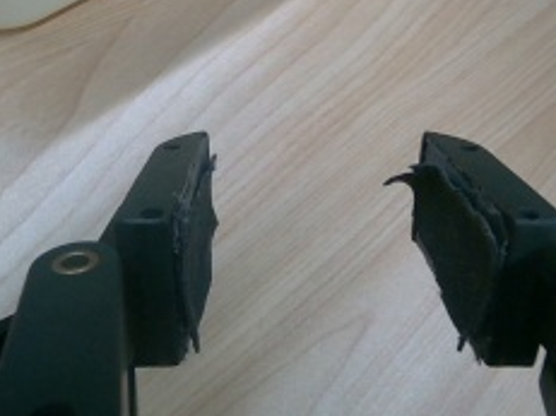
The spot at <220, 239> or the spot at <540, 34>: which one is nearer the camera?
=> the spot at <220, 239>
Is the spot at <256, 119> more distant from the camera than 10 cm?
=> yes
Please report the distance between the lens and the spot at <10, 58>. (in cm)
=> 17.5 cm
How far does the spot at <10, 58> sit from the spot at <220, 239> in cm?
=> 9.5 cm
Could you estimate how far the spot at <232, 212> is from the camera in cm?
=> 17.2 cm
Could you check which is nearer to the camera, the spot at <357, 256> or the spot at <513, 102>?
=> the spot at <357, 256>
How long would a straight line from the spot at <357, 256> to the spot at <513, 102> be in cm?
=> 9.8 cm
